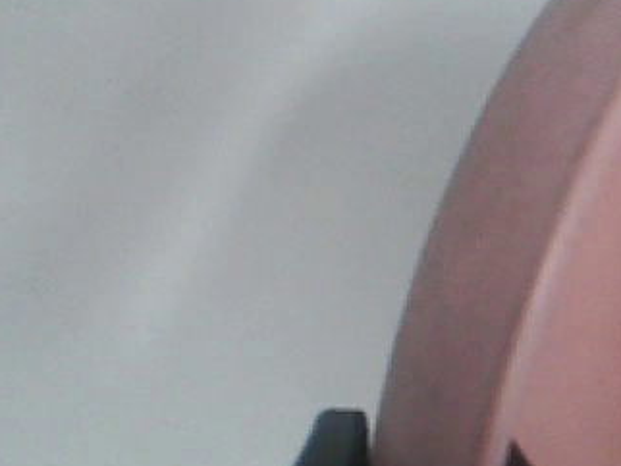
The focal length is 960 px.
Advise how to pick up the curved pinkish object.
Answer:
Grip it gently by its rim
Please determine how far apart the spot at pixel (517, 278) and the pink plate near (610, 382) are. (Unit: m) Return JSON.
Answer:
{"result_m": 0.061}
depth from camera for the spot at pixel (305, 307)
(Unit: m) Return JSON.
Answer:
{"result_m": 0.281}
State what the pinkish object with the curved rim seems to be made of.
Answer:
Probably plastic
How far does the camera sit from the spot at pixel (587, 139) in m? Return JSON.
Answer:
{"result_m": 0.079}
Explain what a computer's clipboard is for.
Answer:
It temporarily holds copied or cut data so that it can be pasted elsewhere.
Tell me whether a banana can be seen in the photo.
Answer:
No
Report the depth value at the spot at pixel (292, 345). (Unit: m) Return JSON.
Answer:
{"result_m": 0.280}
